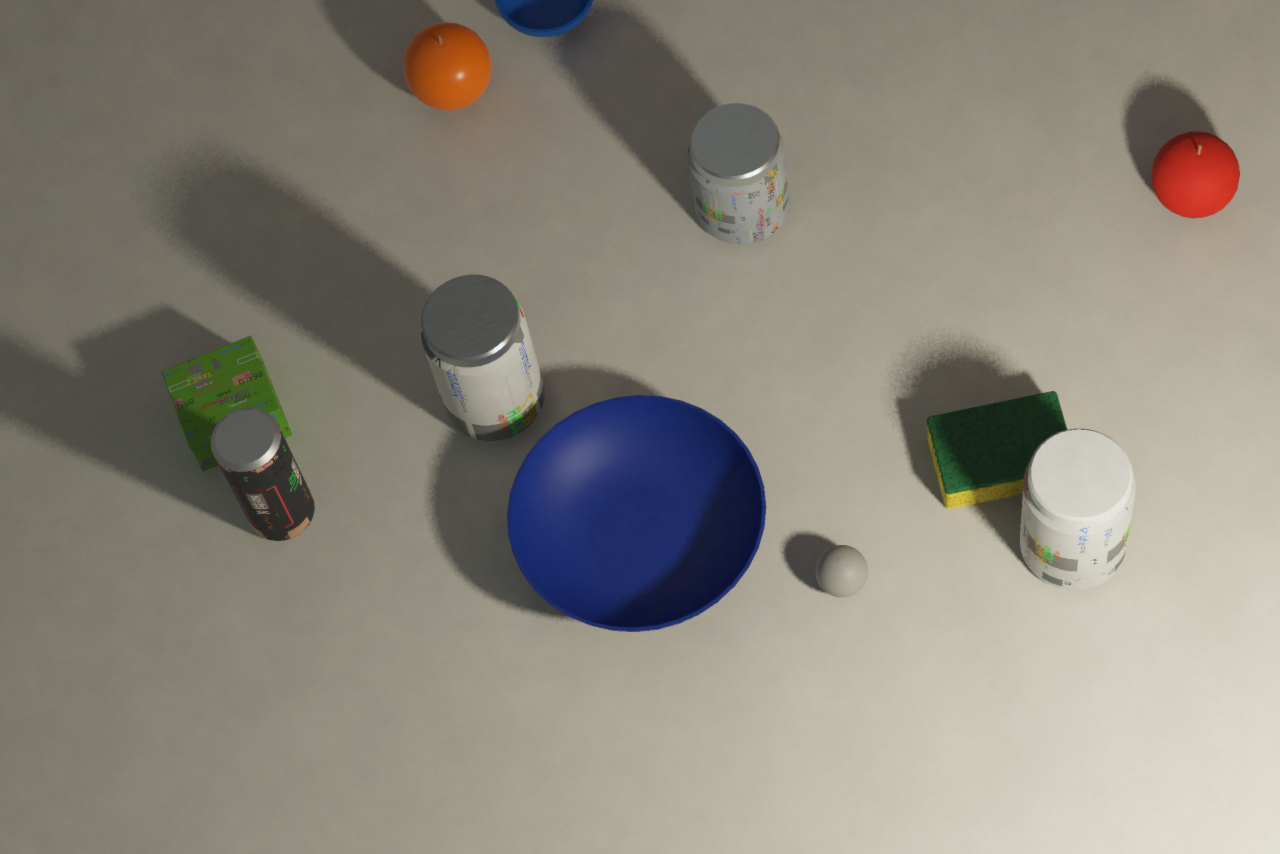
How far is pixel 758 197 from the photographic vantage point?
2.17m

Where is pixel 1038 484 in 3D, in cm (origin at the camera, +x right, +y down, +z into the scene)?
(28.7, 4.1, 197.1)

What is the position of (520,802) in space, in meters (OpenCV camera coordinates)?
(-0.089, 0.278, 2.032)

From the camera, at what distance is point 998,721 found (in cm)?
202.4

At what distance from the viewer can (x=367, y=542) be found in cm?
214.1

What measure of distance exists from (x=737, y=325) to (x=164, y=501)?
0.48 m

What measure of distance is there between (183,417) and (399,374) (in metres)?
0.18

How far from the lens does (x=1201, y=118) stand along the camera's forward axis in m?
2.24

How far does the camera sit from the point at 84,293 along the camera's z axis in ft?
7.45

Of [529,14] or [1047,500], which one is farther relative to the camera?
[529,14]

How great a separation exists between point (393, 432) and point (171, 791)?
0.33 meters

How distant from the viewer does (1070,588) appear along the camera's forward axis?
205.7cm

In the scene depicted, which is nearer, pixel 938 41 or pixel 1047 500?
pixel 1047 500

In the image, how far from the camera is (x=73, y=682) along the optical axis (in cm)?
211.2

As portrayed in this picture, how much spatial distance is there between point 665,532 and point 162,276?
48.8 centimetres

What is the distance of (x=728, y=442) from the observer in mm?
2107

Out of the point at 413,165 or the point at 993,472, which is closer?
the point at 993,472
